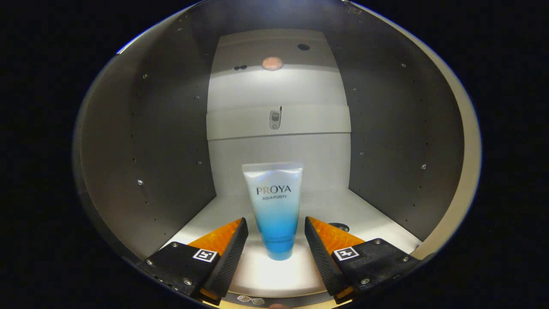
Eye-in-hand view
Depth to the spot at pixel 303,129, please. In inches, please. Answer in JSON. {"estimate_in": 11.5}
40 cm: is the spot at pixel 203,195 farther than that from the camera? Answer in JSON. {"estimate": false}
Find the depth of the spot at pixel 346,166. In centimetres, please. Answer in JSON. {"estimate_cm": 31.3}
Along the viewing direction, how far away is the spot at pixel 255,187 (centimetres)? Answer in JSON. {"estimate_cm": 10.7}
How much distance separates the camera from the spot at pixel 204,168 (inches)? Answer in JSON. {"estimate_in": 11.0}
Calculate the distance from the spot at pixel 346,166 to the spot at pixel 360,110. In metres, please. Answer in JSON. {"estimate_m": 0.154}
